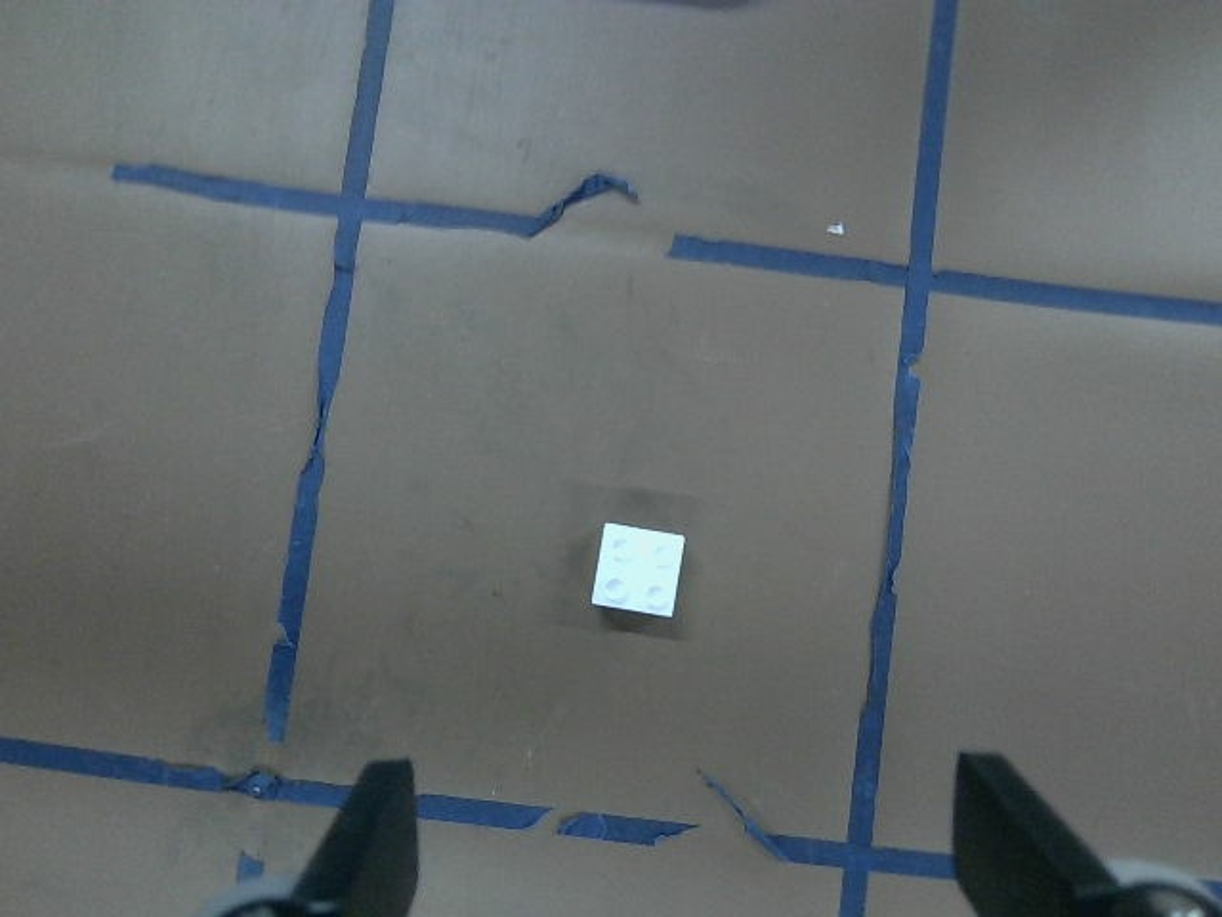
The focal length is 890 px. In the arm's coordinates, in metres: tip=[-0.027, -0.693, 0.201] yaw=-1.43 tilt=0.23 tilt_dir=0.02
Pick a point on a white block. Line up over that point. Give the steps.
White block: pixel (638, 558)
Where the gripper would land: (634, 660)
Error right in the image ≈ 0.001 m
Error up in the image ≈ 0.041 m
Image right, in the arm's axes = (cos(yaw), sin(yaw)) = (cos(-1.43), sin(-1.43)) = (0.140, -0.990)
Image up, in the arm's axes = (-sin(yaw), cos(yaw)) = (0.990, 0.140)
Move = error right × image right + error up × image up = 0.001 × (0.140, -0.990) + 0.041 × (0.990, 0.140) = (0.041, 0.005) m
Target = tip + move = (-0.027, -0.693) + (0.041, 0.005) = (0.014, -0.688) m
Length of the move = √(0.041² + 0.005²) = 0.041 m
Lined up to begin with (within 0.02 m)? 0.041 ≥ 0.02, so no
